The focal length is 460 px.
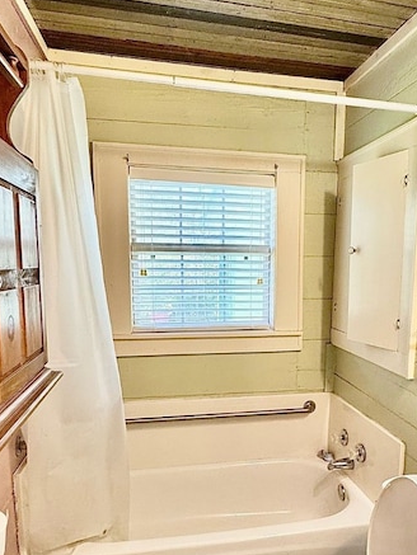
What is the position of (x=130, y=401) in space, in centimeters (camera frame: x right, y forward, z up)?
(-41, 246, -68)

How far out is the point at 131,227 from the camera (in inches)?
97.5

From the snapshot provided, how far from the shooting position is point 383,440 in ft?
6.22

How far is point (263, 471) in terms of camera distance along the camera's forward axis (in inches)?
96.7

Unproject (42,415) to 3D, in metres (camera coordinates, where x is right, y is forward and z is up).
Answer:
(-0.62, 1.76, -0.53)

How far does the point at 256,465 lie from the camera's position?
2.46 meters

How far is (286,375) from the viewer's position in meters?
2.58

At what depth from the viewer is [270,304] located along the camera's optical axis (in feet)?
8.44

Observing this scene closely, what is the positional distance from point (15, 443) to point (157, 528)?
1.07m

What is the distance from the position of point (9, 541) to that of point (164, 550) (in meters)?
0.55

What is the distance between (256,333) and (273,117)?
1165 millimetres

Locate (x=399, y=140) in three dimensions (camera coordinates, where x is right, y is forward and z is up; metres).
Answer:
(0.78, 1.87, 0.55)

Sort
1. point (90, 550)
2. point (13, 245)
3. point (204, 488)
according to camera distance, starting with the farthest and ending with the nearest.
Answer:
point (204, 488) > point (90, 550) > point (13, 245)

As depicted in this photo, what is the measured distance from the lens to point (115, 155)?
8.04 feet

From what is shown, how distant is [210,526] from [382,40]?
2.54 m

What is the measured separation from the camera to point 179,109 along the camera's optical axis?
8.16 ft

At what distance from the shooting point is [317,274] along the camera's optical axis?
2.59 m

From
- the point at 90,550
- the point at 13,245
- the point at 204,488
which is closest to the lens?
the point at 13,245

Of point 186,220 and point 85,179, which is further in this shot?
point 186,220

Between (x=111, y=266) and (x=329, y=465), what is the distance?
152 centimetres

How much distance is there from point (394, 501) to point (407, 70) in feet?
5.52

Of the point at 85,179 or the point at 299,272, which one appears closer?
the point at 85,179
